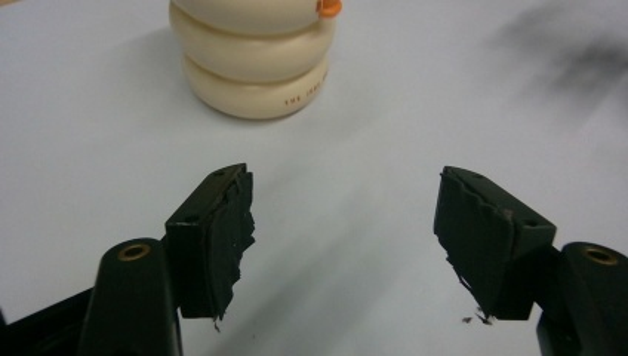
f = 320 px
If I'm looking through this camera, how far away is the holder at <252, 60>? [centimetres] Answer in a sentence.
From the lens, the holder at <252, 60> is about 17.6 cm away.
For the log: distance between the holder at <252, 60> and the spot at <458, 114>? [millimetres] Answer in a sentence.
The vector from the holder at <252, 60> to the spot at <458, 114> has a length of 167 mm.
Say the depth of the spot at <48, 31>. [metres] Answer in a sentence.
The camera sees the spot at <48, 31> at a depth of 0.247 m.
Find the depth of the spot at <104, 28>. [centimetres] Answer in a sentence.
The spot at <104, 28> is at a depth of 25.6 cm.
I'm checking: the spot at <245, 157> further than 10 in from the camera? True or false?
false
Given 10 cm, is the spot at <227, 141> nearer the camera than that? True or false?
false
